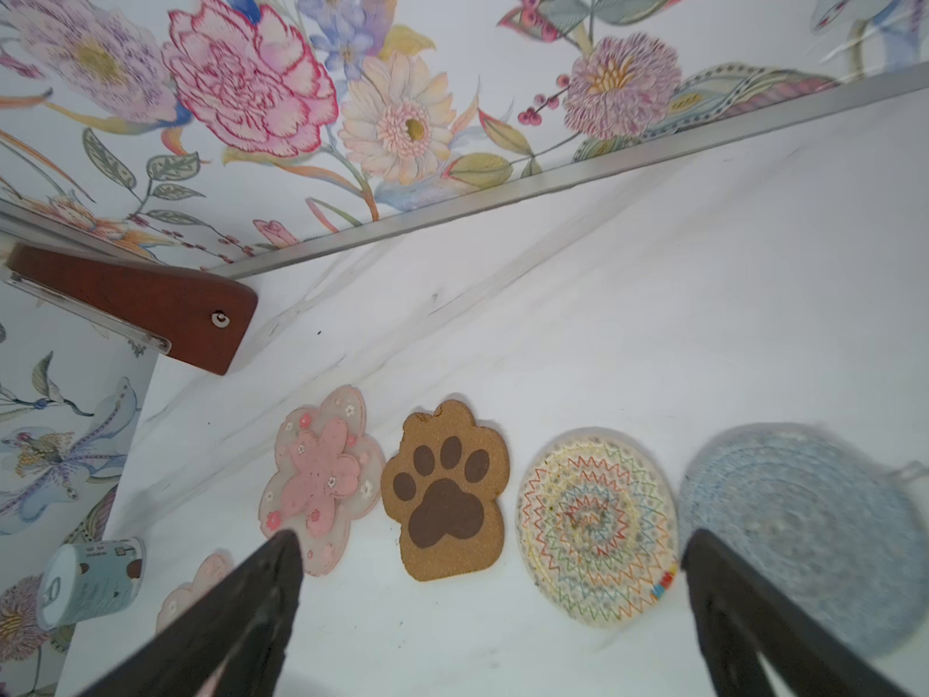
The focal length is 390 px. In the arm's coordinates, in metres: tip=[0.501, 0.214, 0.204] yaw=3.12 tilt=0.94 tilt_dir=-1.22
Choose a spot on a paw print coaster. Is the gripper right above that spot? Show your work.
Paw print coaster: pixel (447, 473)
Spot straight below the gripper: (615, 518)
Offset right in the picture ≈ -0.127 m
Offset up in the picture ≈ 0.030 m
Picture right, in the arm's axes = (cos(yaw), sin(yaw)) = (cos(3.12), sin(3.12)) = (-1.000, 0.022)
Picture up, in the arm's axes = (-sin(yaw), cos(yaw)) = (-0.022, -1.000)
Move = offset right × picture right + offset up × picture up = -0.127 × (-1.000, 0.022) + 0.030 × (-0.022, -1.000) = (0.126, -0.033) m
New position = tip + move = (0.501, 0.214) + (0.126, -0.033) = (0.627, 0.181) m
Length of the move = √(0.126² + (-0.033)²) = 0.130 m
Lined up (within 0.02 m)? 0.130 ≥ 0.02, so no
